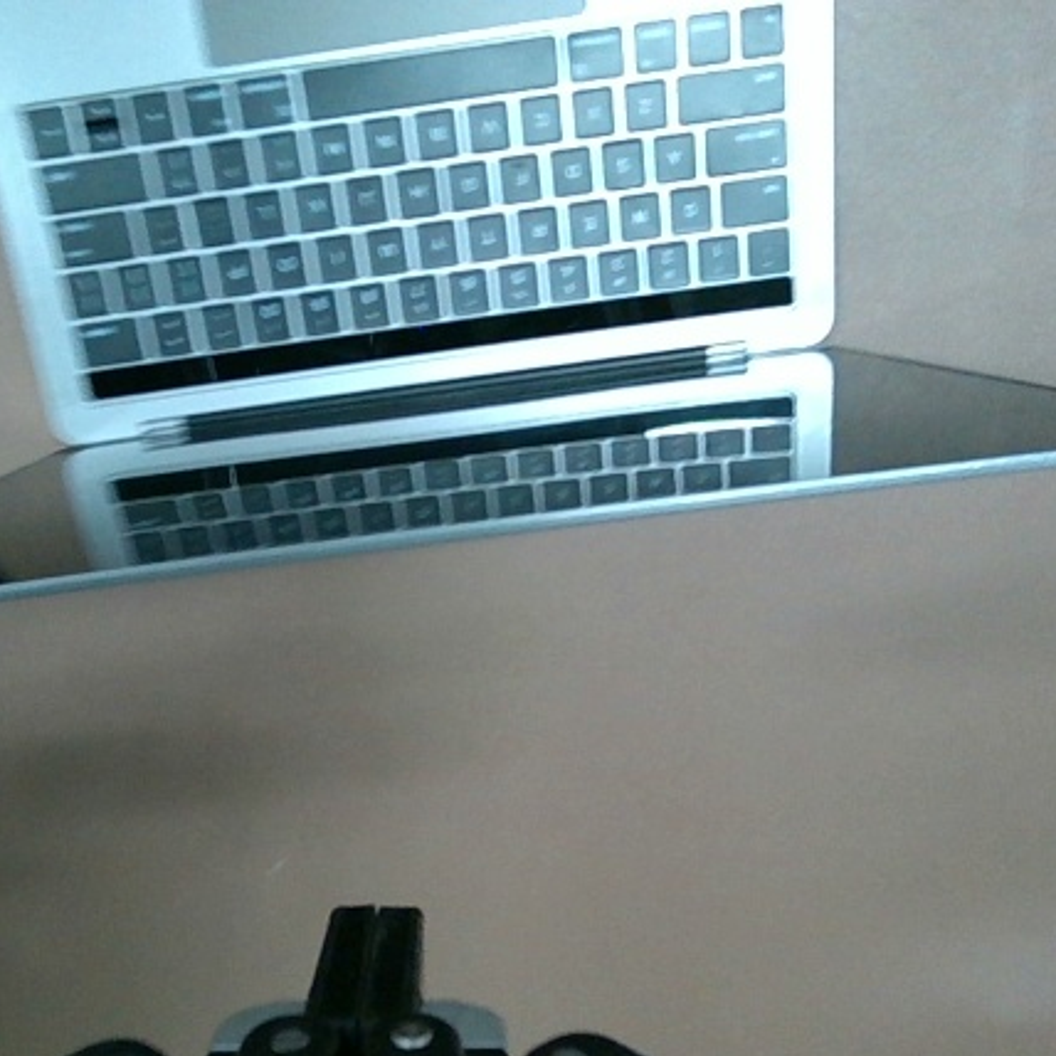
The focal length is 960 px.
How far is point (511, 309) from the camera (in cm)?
36.0
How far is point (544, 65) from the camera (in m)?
0.34
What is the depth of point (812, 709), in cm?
42.1
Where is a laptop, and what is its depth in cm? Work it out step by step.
Position in the image: (321, 223)
Edges: (1, 228), (832, 228)
Apparent span = 832 - 1 = 831 px
True span ≈ 30.8 cm
Depth = focal length × true span / apparent span = 960 × 30.8 / 831 = 35.6 cm
